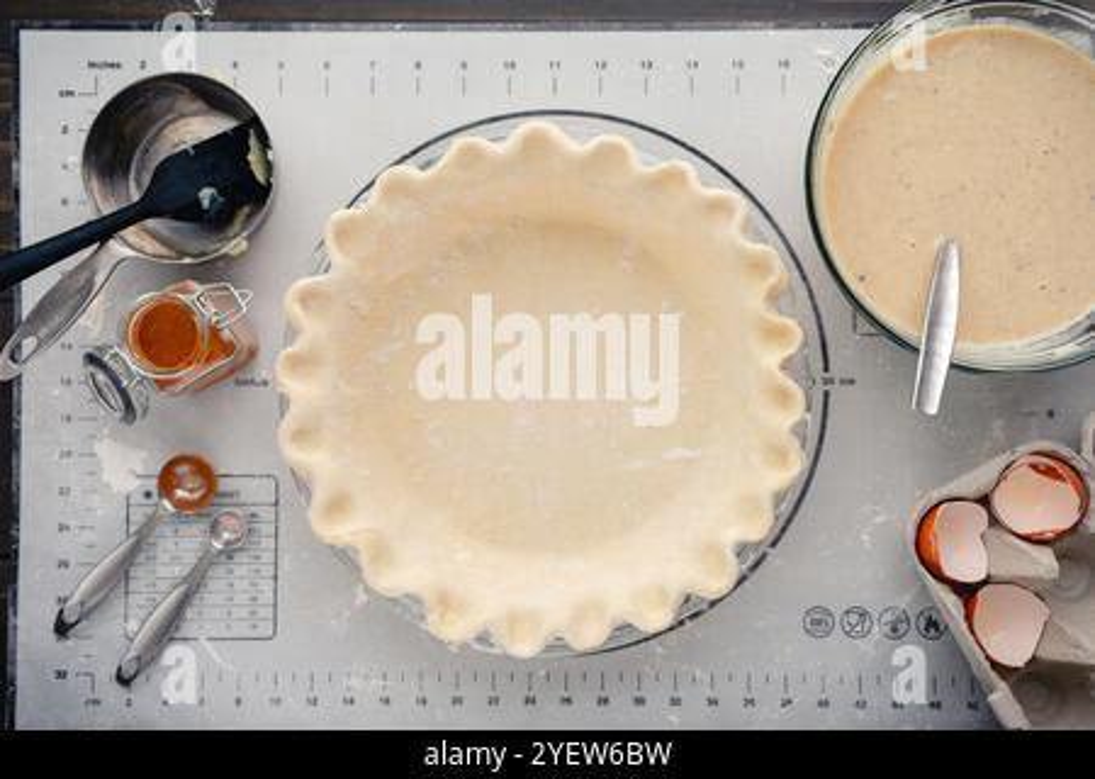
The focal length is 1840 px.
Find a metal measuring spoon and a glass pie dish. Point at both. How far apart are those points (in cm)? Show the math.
Metal measuring spoon: pixel (113, 568), depth ≈ 99.3 cm
Glass pie dish: pixel (789, 303), depth ≈ 99.1 cm
Gap in the image plane ≈ 39.2 cm
Depth gap = 99.3 - 99.1 = 0.2 cm
Distance = √(gap in the image plane² + depth gap²) = √(39.2² + 0.2²) = 39.2 cm
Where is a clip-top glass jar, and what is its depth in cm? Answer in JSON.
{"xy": [171, 346], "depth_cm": 96.0}
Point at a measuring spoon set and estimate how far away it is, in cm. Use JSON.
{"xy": [110, 570], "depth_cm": 99.3}
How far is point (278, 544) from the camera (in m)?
1.007
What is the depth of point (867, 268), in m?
0.946
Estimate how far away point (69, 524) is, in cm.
101.1
